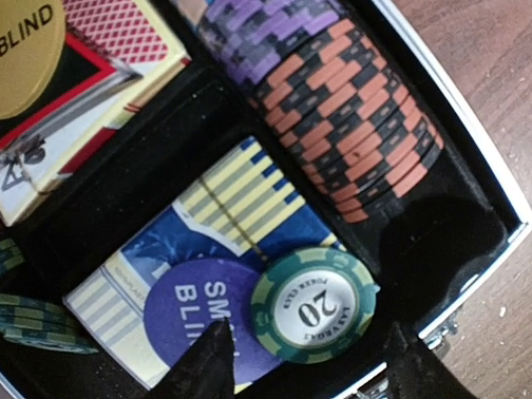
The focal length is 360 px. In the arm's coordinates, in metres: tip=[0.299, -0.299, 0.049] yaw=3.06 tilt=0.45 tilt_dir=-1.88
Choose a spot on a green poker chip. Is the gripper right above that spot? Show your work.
Green poker chip: pixel (314, 301)
Going straight down, the gripper lands at: (307, 329)
Gap right in the image ≈ 0.001 m
Gap up in the image ≈ 0.009 m
Image right, in the arm's axes = (cos(yaw), sin(yaw)) = (cos(3.06), sin(3.06)) = (-0.997, 0.082)
Image up, in the arm's axes = (-sin(yaw), cos(yaw)) = (-0.082, -0.997)
Move = gap right × image right + gap up × image up = 0.001 × (-0.997, 0.082) + 0.009 × (-0.082, -0.997) = (-0.002, -0.009) m
New position = tip + move = (0.299, -0.299) + (-0.002, -0.009) = (0.297, -0.308) m
Length of the move = √((-0.002)² + (-0.009)²) = 0.009 m
Lined up (within 0.02 m)? 0.009 < 0.02, so yes
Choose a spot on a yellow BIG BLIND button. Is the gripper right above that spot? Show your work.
Yellow BIG BLIND button: pixel (12, 40)
Going straight down, the gripper lands at: (307, 329)
Gap right in the image ≈ -0.093 m
Gap up in the image ≈ 0.088 m
Image right, in the arm's axes = (cos(yaw), sin(yaw)) = (cos(3.06), sin(3.06)) = (-0.997, 0.082)
Image up, in the arm's axes = (-sin(yaw), cos(yaw)) = (-0.082, -0.997)
Move = gap right × image right + gap up × image up = -0.093 × (-0.997, 0.082) + 0.088 × (-0.082, -0.997) = (0.086, -0.095) m
New position = tip + move = (0.299, -0.299) + (0.086, -0.095) = (0.385, -0.394) m
Length of the move = √(0.086² + (-0.095)²) = 0.128 m
Lined up (within 0.02 m)? 0.128 ≥ 0.02, so no
